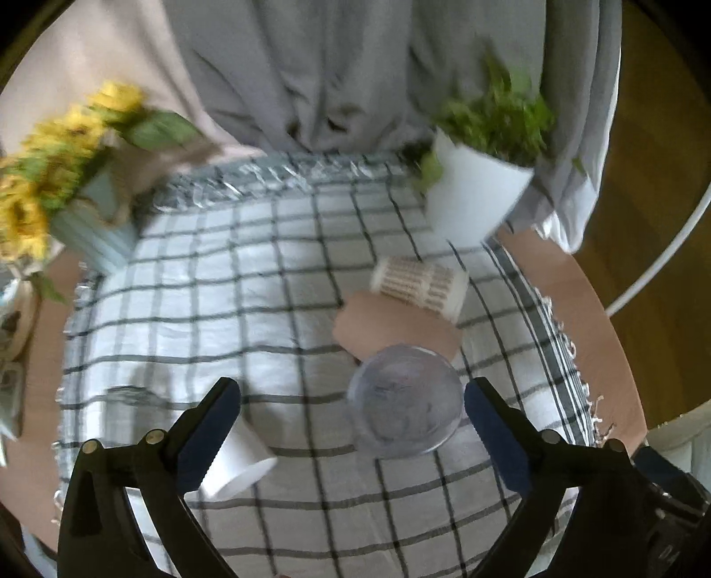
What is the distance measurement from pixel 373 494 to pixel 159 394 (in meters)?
0.24

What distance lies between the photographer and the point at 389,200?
0.42 meters

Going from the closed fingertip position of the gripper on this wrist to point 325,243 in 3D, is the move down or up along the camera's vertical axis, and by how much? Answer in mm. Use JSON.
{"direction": "up", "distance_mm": 112}

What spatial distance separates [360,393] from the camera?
0.475 feet

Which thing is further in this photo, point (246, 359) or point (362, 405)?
point (246, 359)

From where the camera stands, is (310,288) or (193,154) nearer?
(310,288)

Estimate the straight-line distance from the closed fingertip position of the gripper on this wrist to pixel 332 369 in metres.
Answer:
0.14

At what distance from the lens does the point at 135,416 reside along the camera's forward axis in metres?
0.21

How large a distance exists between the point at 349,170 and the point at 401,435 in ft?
1.38

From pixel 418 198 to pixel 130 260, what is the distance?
1.601ft

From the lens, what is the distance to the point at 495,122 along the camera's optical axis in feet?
0.80

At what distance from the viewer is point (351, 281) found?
330 millimetres

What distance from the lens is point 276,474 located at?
20.8 centimetres

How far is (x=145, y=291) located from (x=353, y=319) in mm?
293

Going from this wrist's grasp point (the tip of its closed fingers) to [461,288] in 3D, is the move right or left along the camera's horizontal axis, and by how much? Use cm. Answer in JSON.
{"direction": "right", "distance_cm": 10.6}

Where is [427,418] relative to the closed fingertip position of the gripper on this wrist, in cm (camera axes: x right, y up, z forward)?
(4.1, -2.8, 0.5)

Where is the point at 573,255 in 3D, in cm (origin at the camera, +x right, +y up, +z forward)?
(45.2, 9.4, 41.6)

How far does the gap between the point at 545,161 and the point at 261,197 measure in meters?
0.47

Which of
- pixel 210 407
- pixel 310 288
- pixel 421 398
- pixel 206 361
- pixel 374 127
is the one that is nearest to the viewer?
pixel 210 407

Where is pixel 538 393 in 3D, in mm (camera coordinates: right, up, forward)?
(226, -111, 263)

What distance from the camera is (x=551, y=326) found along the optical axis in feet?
1.01

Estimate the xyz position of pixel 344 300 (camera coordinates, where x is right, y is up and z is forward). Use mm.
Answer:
(-9, 1, 315)

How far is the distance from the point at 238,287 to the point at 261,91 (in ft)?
0.91

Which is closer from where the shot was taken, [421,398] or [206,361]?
[421,398]

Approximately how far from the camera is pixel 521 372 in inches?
10.91

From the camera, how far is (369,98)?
0.972 ft

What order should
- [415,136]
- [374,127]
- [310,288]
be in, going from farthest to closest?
[415,136], [374,127], [310,288]
